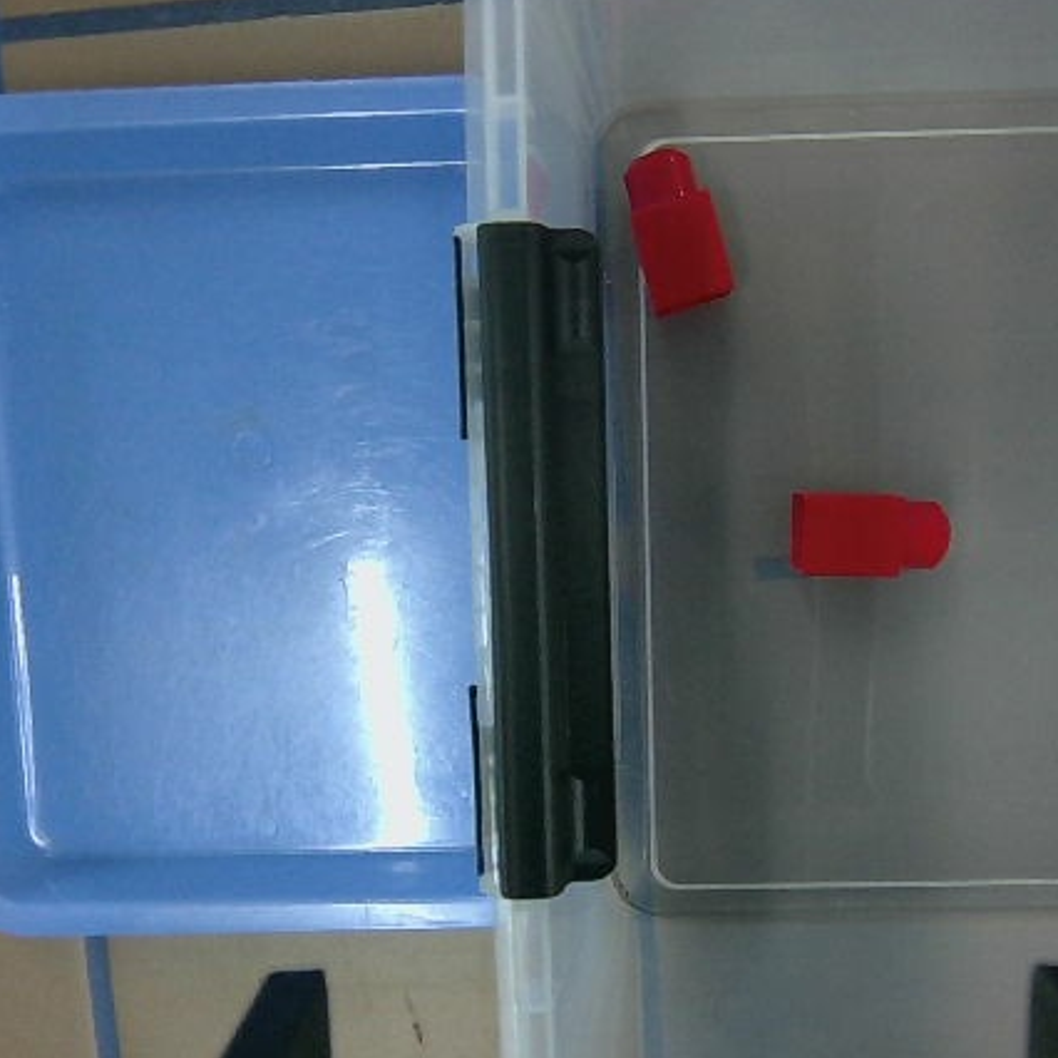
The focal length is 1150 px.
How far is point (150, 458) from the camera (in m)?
0.476
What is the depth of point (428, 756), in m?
0.486
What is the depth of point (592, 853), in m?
0.318
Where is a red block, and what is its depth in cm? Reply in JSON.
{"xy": [848, 535], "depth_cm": 43.9}
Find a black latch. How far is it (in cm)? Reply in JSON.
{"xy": [537, 274], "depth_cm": 29.7}
